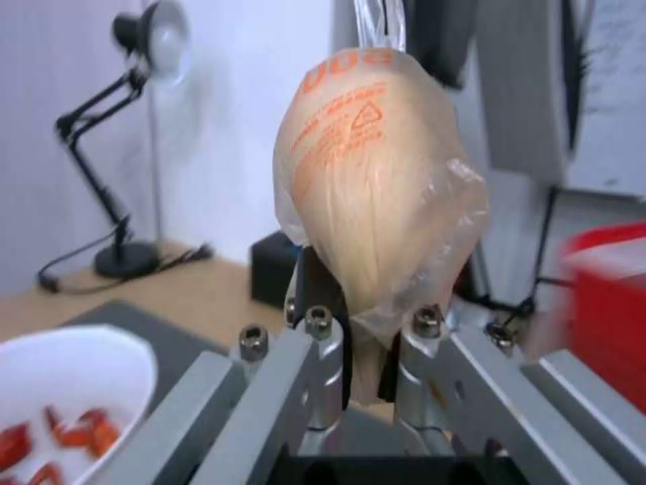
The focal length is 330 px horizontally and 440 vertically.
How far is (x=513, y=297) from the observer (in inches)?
102.07

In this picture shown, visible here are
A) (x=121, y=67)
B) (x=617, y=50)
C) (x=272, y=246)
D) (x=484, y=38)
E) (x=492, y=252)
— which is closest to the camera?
(x=272, y=246)

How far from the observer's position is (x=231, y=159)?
0.829m

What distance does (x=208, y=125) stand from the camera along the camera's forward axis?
839mm

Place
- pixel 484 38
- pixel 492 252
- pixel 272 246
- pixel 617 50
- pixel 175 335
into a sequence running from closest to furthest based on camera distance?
pixel 175 335 < pixel 272 246 < pixel 484 38 < pixel 617 50 < pixel 492 252

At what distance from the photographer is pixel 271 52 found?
732 mm

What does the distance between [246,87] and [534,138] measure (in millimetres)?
1279

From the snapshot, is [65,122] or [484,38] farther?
[484,38]

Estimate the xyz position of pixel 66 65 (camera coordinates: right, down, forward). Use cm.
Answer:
(-70.8, -36.5, 89.4)

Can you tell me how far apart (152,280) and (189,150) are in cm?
28.2

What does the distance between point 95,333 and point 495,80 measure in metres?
1.687

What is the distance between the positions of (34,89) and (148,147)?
0.378 m

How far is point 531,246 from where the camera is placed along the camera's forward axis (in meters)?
2.470

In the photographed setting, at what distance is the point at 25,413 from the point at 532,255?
9.368 ft

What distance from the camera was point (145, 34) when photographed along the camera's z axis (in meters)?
0.600

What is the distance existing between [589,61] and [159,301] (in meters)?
2.548

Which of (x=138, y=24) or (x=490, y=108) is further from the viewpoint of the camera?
(x=490, y=108)

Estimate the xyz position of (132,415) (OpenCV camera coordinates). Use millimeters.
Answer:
(-221, 150, 375)

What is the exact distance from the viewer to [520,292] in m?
2.556

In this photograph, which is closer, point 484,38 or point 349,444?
point 349,444

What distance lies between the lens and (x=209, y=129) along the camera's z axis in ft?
2.756

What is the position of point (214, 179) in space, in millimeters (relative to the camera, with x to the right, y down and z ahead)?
(-287, -125, 863)

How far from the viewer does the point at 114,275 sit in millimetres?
735
